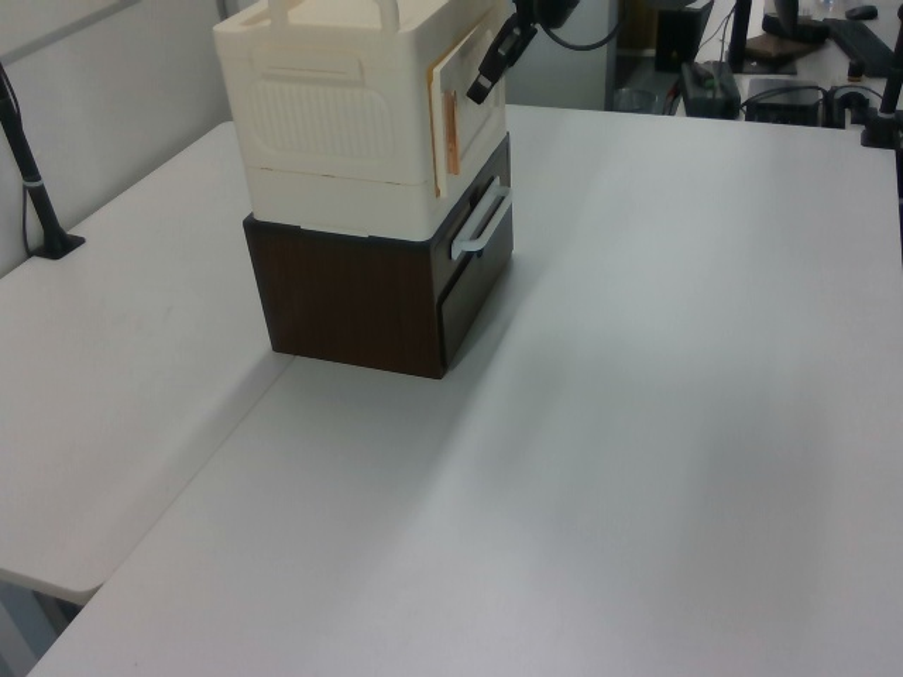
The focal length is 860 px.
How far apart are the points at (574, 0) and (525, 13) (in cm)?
5.4
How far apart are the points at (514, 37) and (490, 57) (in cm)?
3.3
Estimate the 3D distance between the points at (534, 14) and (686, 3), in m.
0.186
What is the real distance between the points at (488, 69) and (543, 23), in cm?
8.4
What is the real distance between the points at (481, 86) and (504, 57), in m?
0.079
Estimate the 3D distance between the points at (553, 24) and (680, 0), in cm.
17.8
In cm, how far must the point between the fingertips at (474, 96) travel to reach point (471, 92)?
1.7
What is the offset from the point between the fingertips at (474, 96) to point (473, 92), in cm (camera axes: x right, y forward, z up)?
-0.2, -1.7, 0.0
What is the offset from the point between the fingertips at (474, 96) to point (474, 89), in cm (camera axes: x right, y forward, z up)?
-0.1, -2.0, 0.3
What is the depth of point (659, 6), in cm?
81.9
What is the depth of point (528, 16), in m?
0.934
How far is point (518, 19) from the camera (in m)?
0.939
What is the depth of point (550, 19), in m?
0.936
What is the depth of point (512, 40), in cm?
94.7
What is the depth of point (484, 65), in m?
0.978
